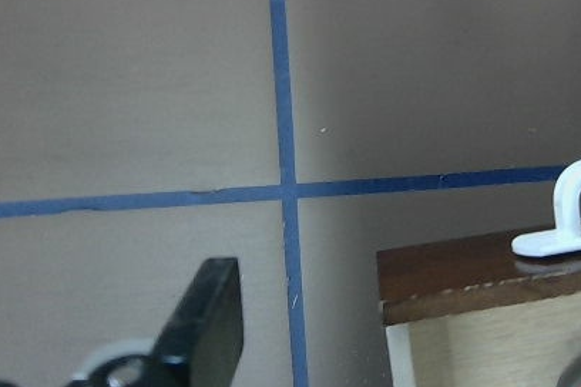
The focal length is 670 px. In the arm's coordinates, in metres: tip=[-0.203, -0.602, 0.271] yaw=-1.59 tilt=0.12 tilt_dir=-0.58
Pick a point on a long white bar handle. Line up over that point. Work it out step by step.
Long white bar handle: pixel (568, 238)
Where the gripper would land: (393, 117)
Offset right in the picture: about 0.066 m
Offset up in the picture: about -0.031 m
Picture right, in the arm's axes = (cos(yaw), sin(yaw)) = (cos(-1.59), sin(-1.59)) = (-0.019, -1.000)
Picture up, in the arm's axes = (-sin(yaw), cos(yaw)) = (1.000, -0.019)
Move = offset right * picture right + offset up * picture up = 0.066 * (-0.019, -1.000) + (-0.031) * (1.000, -0.019) = (-0.032, -0.065) m
New position = tip + move = (-0.203, -0.602) + (-0.032, -0.065) = (-0.235, -0.667) m
Length of the move = sqrt((-0.032)^2 + (-0.065)^2) = 0.072 m
Lined up to begin with (within 0.02 m)? 0.072 >= 0.02, so no
